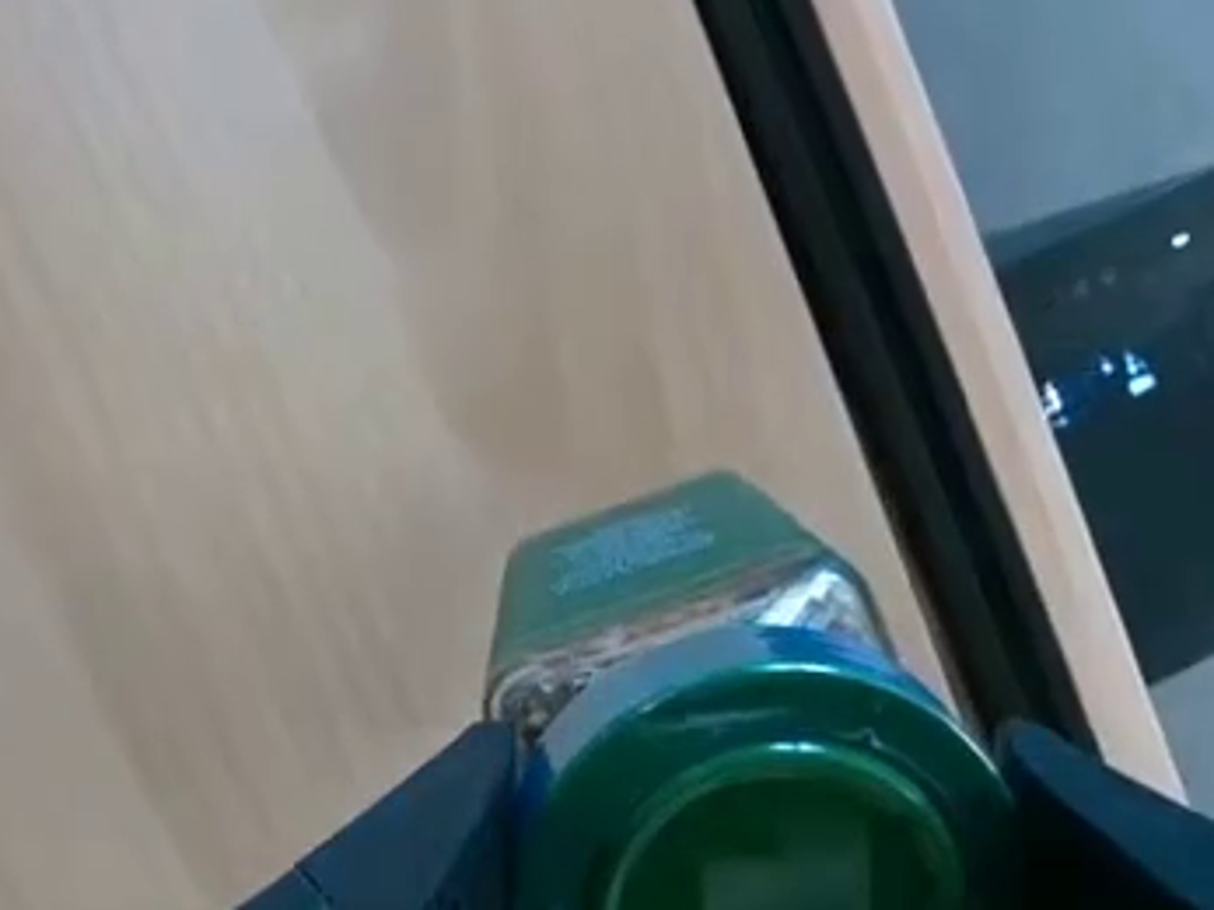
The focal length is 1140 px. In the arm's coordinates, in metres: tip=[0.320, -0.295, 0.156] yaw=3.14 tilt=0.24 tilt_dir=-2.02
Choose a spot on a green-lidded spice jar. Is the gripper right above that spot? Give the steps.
Green-lidded spice jar: at (764, 876)
Spot straight below the gripper: (759, 773)
Error right in the picture: about -0.004 m
Error up in the picture: about -0.001 m
Picture right, in the arm's axes = (cos(yaw), sin(yaw)) = (cos(3.14), sin(3.14)) = (-1.000, 0.002)
Picture up, in the arm's axes = (-sin(yaw), cos(yaw)) = (-0.002, -1.000)
Move = error right * picture right + error up * picture up = -0.004 * (-1.000, 0.002) + (-0.001) * (-0.002, -1.000) = (0.004, 0.001) m
Target = tip + move = (0.320, -0.295) + (0.004, 0.001) = (0.324, -0.294) m
Length of the move = sqrt(0.004^2 + 0.001^2) = 0.004 m
Lined up (within 0.02 m)? 0.004 < 0.02, so yes
